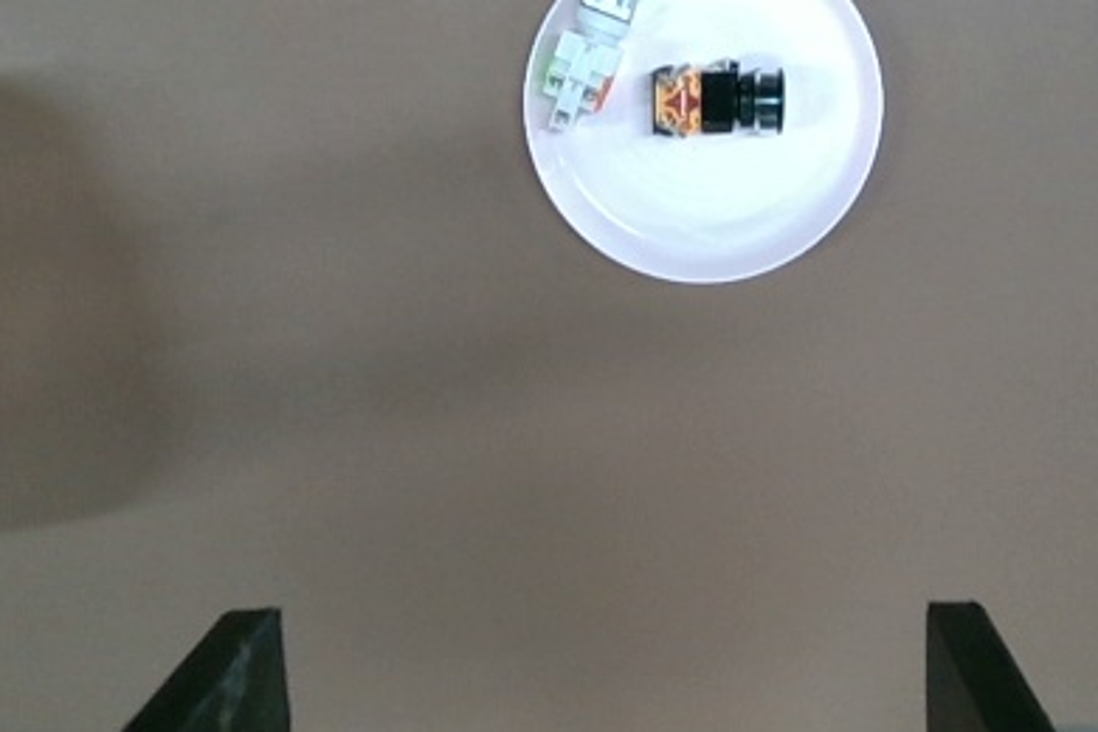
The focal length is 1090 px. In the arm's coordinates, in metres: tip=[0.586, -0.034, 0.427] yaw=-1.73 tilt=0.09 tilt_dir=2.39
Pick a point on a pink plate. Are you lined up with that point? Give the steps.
Pink plate: at (708, 206)
Spot straight below the gripper: (687, 190)
Error right in the image ~ 0.011 m
Error up in the image ~ -0.009 m
Image right, in the arm's axes = (cos(yaw), sin(yaw)) = (cos(-1.73), sin(-1.73)) = (-0.159, -0.987)
Image up, in the arm's axes = (-sin(yaw), cos(yaw)) = (0.987, -0.159)
Move = error right * image right + error up * image up = 0.011 * (-0.159, -0.987) + (-0.009) * (0.987, -0.159) = (-0.011, -0.009) m
New position = tip + move = (0.586, -0.034) + (-0.011, -0.009) = (0.575, -0.043) m
Length of the move = sqrt((-0.011)**2 + (-0.009)**2) = 0.014 m
Lined up (within 0.02 m)? 0.014 < 0.02, so yes
